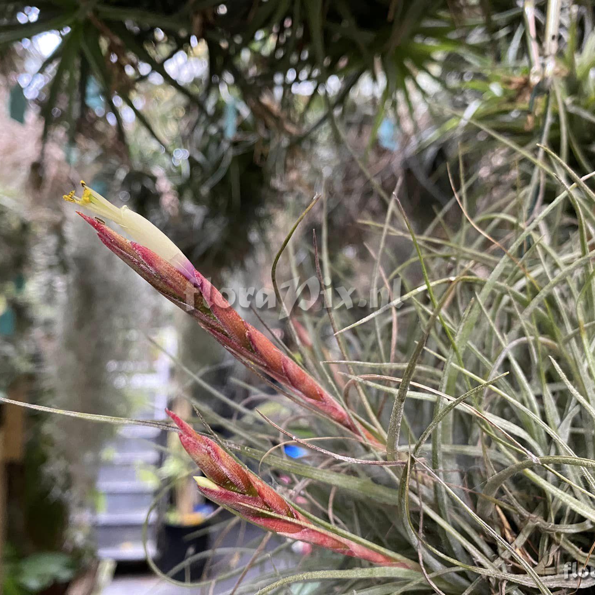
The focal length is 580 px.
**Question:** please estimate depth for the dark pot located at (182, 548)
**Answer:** 1.81 m

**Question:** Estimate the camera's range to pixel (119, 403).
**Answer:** 1.67 m

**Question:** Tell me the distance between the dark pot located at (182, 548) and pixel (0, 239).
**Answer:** 1.06 m

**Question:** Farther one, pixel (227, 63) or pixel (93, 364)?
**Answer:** pixel (93, 364)

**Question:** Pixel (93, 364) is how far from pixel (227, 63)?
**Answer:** 1.06 m

